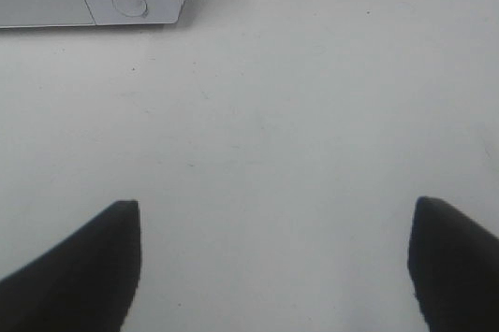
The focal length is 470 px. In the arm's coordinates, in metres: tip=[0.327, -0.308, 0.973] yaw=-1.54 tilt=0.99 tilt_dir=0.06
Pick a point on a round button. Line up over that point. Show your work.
Round button: pixel (127, 3)
Spot straight below the gripper: below the picture
Error right in the picture ≈ -0.159 m
Error up in the picture ≈ 0.344 m
Picture right, in the arm's axes = (cos(yaw), sin(yaw)) = (cos(-1.54), sin(-1.54)) = (0.031, -1.000)
Picture up, in the arm's axes = (-sin(yaw), cos(yaw)) = (1.000, 0.031)
Move = error right × picture right + error up × picture up = -0.159 × (0.031, -1.000) + 0.344 × (1.000, 0.031) = (0.339, 0.170) m
New position = tip + move = (0.327, -0.308) + (0.339, 0.170) = (0.666, -0.138) m
Distance to move = √(0.339² + 0.170²) = 0.379 m
Lined up before moving (within 0.02 m)? 0.379 ≥ 0.02, so no
